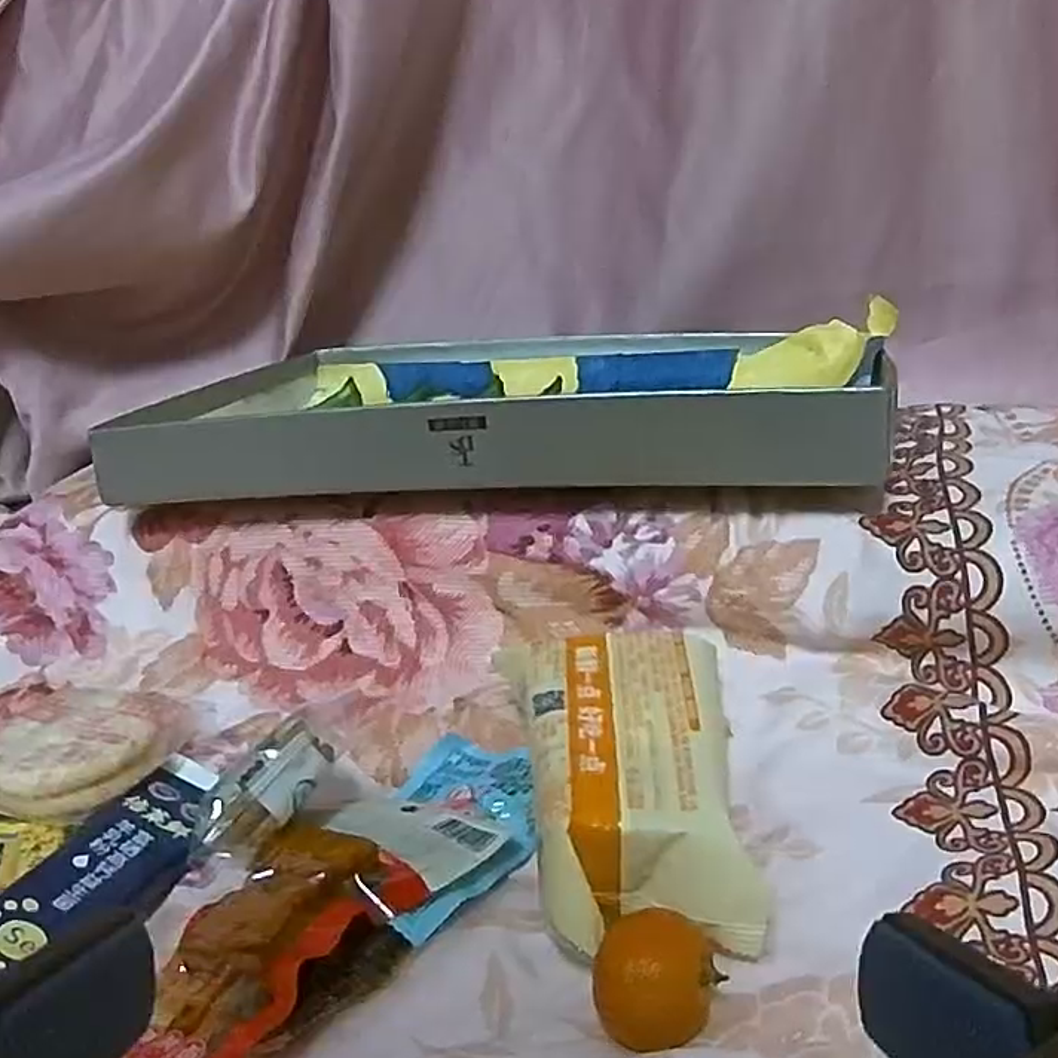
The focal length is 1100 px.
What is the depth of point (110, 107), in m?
0.614
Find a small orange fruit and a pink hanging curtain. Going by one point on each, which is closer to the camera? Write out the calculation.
Small orange fruit: at (650, 999), depth ≈ 26.5 cm
Pink hanging curtain: at (642, 70), depth ≈ 64.2 cm
Compare the depths: 26.5 < 64.2
Answer: small orange fruit
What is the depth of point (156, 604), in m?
0.503
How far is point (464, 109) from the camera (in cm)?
69.7
